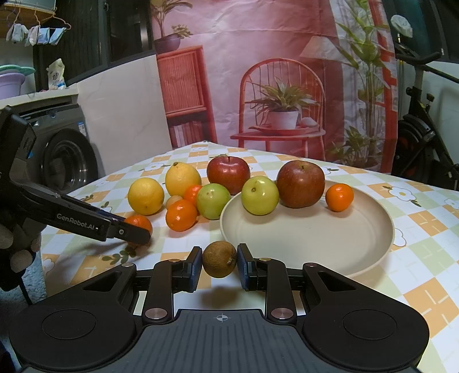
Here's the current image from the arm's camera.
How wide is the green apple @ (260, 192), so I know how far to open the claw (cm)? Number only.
4.6
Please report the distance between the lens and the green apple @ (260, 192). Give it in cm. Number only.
24.8
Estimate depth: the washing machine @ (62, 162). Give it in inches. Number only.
41.0
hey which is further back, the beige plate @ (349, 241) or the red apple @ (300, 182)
red apple
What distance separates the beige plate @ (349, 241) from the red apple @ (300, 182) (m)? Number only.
0.091
